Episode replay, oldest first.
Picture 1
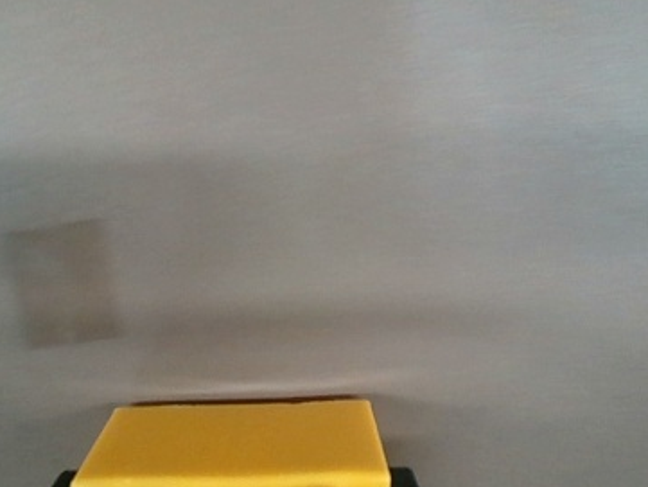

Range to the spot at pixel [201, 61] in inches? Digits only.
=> 6.5
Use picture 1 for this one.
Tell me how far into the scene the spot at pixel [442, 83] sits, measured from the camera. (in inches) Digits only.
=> 6.8
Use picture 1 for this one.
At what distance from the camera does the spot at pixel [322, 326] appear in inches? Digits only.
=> 7.0
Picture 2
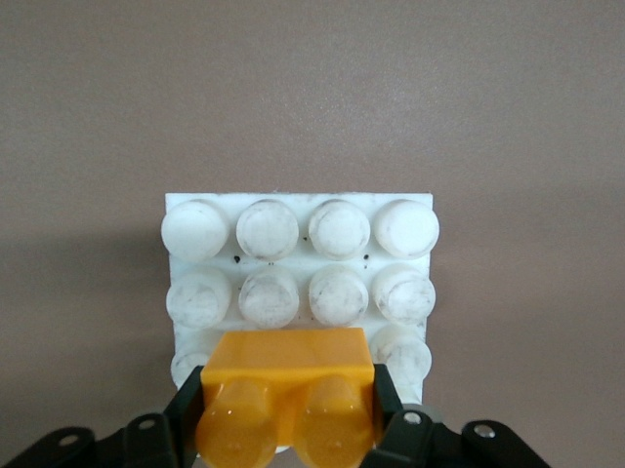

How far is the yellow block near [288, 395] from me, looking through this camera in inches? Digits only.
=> 5.2
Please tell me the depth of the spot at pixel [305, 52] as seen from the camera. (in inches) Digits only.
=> 6.8
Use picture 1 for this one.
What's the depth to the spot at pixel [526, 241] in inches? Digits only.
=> 7.1
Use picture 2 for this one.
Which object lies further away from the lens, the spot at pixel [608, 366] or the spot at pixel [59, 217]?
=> spot at pixel [608, 366]
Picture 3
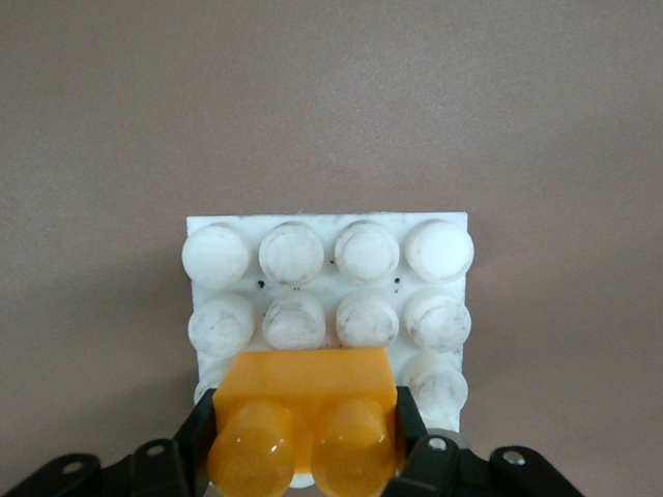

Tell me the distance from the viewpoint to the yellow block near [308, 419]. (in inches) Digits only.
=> 5.3
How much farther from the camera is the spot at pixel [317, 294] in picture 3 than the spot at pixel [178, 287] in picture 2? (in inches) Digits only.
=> 0.9
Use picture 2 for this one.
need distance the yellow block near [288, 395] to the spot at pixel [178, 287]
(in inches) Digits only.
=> 2.5
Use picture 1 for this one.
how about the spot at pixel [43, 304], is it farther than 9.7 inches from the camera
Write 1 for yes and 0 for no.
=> 0
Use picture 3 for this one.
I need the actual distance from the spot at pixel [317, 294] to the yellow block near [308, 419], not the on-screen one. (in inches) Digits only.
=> 2.3
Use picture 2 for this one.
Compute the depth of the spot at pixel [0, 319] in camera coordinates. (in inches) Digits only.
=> 7.1
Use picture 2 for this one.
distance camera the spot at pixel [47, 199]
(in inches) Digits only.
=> 6.8
